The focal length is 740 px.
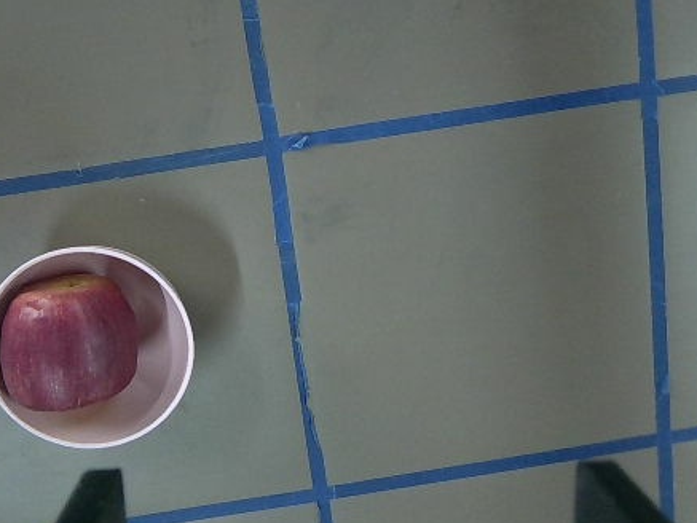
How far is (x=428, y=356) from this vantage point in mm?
487

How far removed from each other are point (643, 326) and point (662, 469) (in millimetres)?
104

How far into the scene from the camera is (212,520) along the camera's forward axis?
498 mm

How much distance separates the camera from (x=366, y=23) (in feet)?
1.417

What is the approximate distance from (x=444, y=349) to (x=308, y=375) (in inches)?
3.49

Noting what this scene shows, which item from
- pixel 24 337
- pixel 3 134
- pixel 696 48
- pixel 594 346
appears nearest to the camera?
pixel 24 337

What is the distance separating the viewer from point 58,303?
1.279 feet

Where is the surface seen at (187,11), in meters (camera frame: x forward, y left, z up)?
(0.418, 0.094, 0.145)

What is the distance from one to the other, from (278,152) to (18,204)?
161 millimetres

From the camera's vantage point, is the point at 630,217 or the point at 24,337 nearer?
the point at 24,337

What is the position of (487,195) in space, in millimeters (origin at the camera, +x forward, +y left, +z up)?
(466, -85, 41)

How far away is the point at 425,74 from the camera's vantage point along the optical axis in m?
0.443

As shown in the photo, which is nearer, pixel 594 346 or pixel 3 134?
pixel 3 134

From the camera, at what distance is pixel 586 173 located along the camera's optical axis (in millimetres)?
470

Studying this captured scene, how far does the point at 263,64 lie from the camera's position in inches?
16.95

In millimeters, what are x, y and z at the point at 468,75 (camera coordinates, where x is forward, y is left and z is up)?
(447, -72, 112)

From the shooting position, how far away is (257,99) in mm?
435

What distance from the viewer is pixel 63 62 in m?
0.416

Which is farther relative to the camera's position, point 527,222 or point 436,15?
point 527,222

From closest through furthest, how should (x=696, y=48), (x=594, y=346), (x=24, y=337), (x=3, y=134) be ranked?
(x=24, y=337)
(x=3, y=134)
(x=696, y=48)
(x=594, y=346)

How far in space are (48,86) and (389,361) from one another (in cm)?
27.0

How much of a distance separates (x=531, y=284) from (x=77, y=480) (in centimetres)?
32.0

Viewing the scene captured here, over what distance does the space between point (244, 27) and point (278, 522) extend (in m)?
0.321
